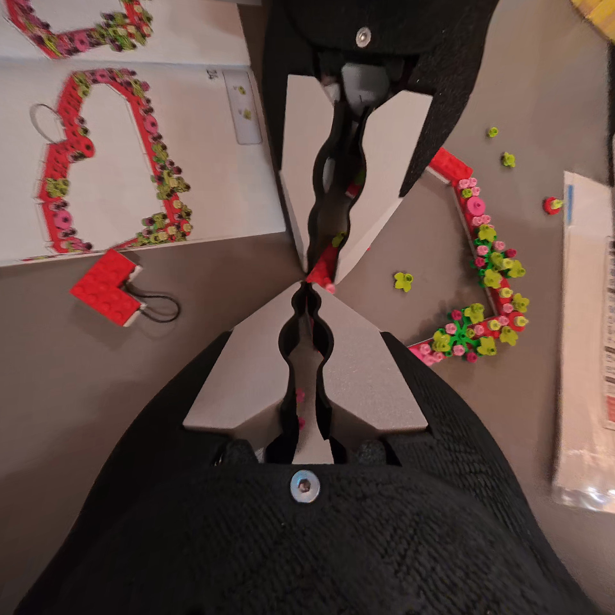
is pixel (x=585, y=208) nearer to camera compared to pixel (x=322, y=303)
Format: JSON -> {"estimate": false}
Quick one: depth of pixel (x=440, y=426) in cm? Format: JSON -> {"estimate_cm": 6.5}
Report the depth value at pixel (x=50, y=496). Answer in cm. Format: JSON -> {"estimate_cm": 13.7}
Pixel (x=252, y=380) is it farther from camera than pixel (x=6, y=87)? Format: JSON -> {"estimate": false}
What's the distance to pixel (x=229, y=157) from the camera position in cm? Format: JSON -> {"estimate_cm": 17.4}
